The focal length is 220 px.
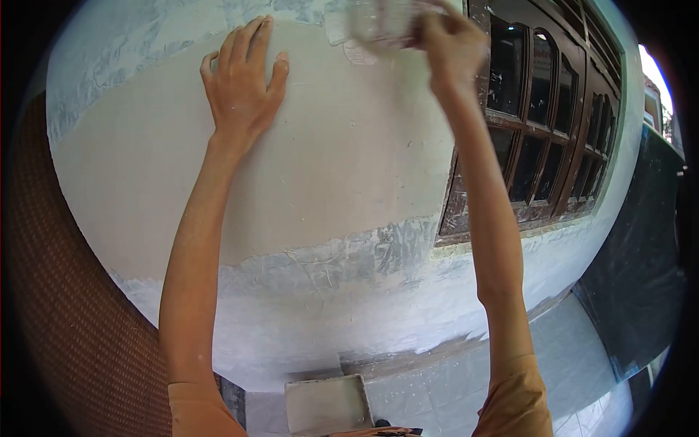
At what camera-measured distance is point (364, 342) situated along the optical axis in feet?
2.382

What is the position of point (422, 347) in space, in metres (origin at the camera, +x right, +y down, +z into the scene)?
(0.336, 0.570, 0.878)

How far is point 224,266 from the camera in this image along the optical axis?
39.7cm

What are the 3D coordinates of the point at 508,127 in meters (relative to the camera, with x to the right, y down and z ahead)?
(0.327, -0.199, 0.341)

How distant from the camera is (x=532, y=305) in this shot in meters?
0.963

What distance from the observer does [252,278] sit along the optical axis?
1.413 ft

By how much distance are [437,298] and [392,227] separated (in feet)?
1.115

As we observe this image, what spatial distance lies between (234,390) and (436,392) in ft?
4.513

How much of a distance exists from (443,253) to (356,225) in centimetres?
23.8

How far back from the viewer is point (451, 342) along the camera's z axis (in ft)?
3.102

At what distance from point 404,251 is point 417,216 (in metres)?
0.085

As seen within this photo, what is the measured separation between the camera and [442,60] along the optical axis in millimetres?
151

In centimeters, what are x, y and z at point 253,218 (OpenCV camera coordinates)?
(-15.7, -0.9, 34.3)

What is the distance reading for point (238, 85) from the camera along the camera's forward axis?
0.605ft

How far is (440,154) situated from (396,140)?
0.084m

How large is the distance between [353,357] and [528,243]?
777 millimetres

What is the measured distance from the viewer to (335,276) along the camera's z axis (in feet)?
1.498

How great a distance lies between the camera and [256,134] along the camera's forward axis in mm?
225
